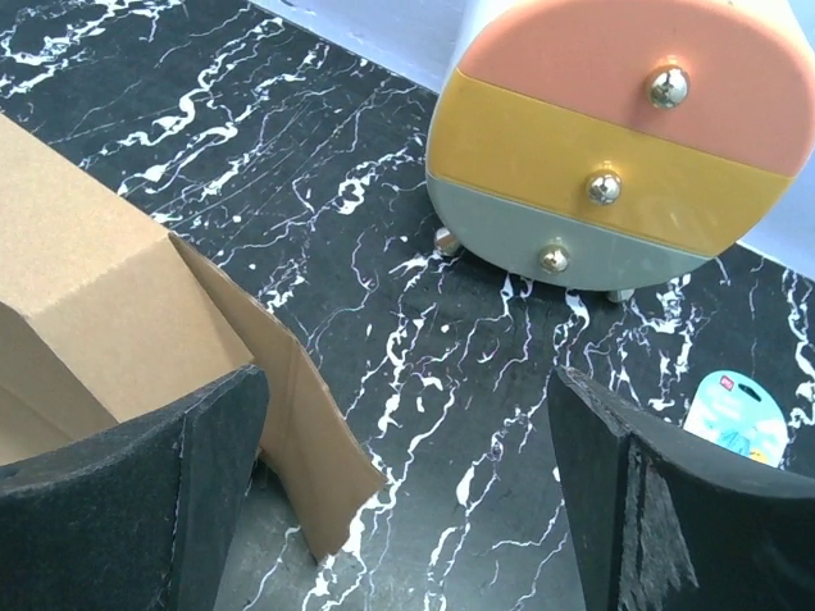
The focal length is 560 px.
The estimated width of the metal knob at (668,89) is 0.021 meters.
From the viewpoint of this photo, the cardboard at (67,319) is 0.177 meters away.
